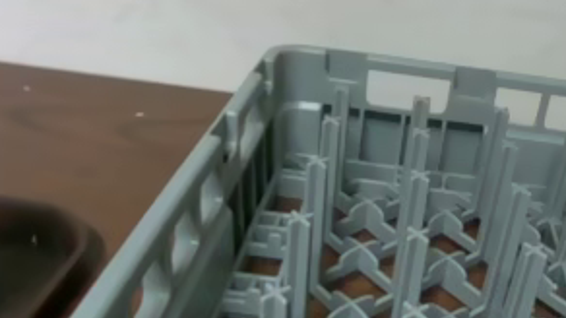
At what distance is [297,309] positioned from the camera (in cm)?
29.8

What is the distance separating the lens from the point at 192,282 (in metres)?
0.299

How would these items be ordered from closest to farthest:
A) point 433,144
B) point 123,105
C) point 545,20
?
point 433,144, point 545,20, point 123,105

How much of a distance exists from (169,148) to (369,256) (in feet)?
0.740

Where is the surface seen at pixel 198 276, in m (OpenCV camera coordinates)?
(-0.038, 0.055, 0.305)

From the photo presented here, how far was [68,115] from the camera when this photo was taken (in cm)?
57.7

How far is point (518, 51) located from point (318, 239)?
1.074ft

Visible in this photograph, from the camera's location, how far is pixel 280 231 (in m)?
0.404

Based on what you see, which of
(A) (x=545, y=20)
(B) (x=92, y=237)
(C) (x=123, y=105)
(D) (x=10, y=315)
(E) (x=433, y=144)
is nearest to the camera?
(D) (x=10, y=315)

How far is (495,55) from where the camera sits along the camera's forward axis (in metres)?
0.570

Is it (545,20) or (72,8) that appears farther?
(72,8)

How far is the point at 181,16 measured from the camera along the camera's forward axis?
620mm

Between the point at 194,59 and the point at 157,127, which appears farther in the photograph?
the point at 194,59

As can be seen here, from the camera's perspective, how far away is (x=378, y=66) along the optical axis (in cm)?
45.4

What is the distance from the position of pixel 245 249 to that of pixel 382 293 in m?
0.087

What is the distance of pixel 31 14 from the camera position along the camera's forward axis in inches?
25.58

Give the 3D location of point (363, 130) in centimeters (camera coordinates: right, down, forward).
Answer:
(6.2, -2.1, 47.4)

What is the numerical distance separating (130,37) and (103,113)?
0.094 m

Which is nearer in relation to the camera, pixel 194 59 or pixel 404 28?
pixel 404 28

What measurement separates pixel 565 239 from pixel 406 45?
0.265 meters

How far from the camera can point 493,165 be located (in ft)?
1.404

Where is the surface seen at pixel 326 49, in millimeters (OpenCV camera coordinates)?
(33, -79, 463)

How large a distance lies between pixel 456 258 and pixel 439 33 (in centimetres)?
26.5
